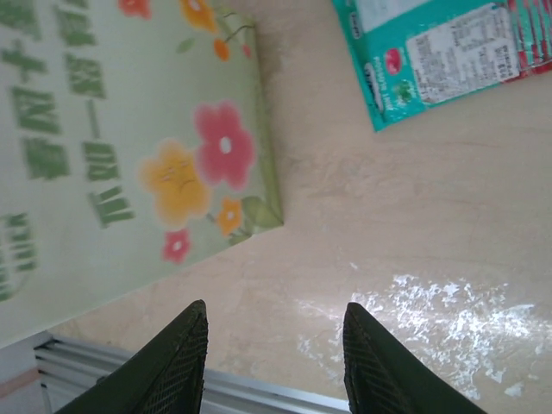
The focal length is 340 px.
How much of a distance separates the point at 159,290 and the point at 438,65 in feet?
1.330

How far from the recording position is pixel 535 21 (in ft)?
0.674

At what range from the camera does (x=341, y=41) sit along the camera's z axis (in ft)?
0.942

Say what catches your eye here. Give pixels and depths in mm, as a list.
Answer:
- teal packet (441, 55): 231 mm
- bench (414, 311): 291 mm

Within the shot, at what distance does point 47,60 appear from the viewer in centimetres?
15.6

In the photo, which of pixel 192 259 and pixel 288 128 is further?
pixel 288 128

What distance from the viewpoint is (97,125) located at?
172 millimetres

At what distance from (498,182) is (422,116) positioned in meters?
0.074

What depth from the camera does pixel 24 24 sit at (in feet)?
0.493

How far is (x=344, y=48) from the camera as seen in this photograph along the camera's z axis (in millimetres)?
287

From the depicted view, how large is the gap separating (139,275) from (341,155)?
197 millimetres

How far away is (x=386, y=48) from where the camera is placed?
247 millimetres

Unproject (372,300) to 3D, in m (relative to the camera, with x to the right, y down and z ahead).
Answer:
(0.089, 0.087, 0.309)

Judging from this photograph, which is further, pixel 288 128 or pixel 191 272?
pixel 191 272

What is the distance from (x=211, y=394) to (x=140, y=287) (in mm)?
310

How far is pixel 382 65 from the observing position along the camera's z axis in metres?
0.251

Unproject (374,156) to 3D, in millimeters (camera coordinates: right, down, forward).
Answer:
(86, -41, 289)

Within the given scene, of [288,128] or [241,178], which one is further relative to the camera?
[288,128]
